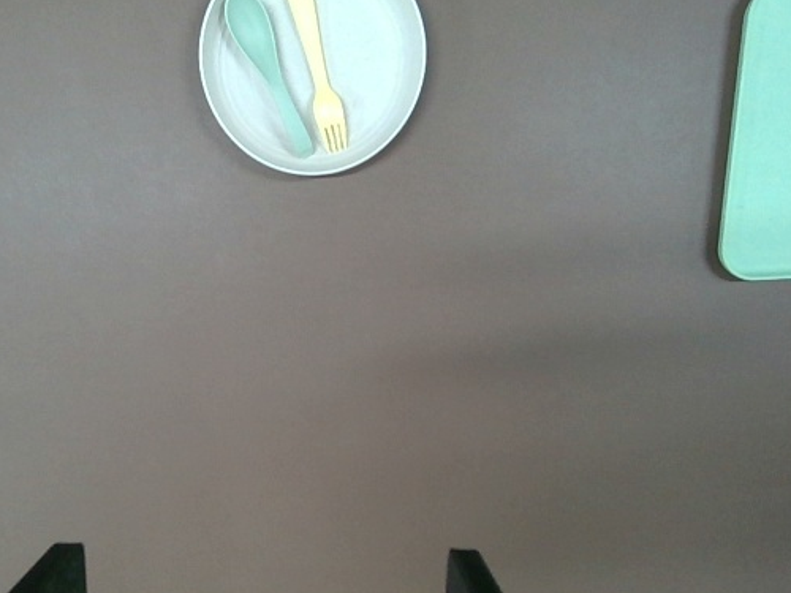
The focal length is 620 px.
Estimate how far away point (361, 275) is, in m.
0.594
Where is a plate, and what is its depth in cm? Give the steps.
Pixel: (383, 49)
Edge pixels: (200, 71), (424, 71)
Apparent size = 424 - 200 = 224 px
True size ≈ 20.2 cm
Depth = focal length · true size / apparent size = 620 · 20.2 / 224 = 55.9 cm
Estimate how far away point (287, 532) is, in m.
0.647
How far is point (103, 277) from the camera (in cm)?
59.6
